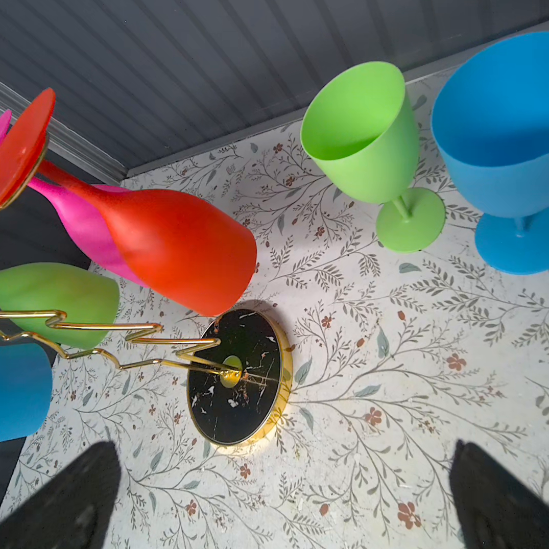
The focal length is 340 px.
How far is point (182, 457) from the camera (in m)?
0.446
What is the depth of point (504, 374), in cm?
28.4
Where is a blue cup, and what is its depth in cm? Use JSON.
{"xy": [519, 104], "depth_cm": 22.8}
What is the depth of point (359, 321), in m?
0.374
